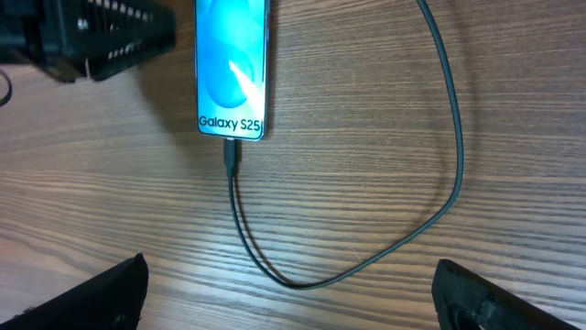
How distant is the turquoise-screened phone seen at [232, 64] from the gripper fingertips, in centimeters? Round it. Leave out the unit. 20
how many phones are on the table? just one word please one
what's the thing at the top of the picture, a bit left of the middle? it's a phone with a bright blue screen and a cable plugged into its bottom end.
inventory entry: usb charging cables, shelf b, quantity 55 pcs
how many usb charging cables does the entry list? the entry lists 55 pcs of usb charging cables.
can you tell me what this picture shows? a galaxy s25 phone with a blue screen lies on a wooden surface with a dark cable plugged into it, and black gripper parts show at the bottom corners while a dark robotic-looking hand reaches in at the top left.
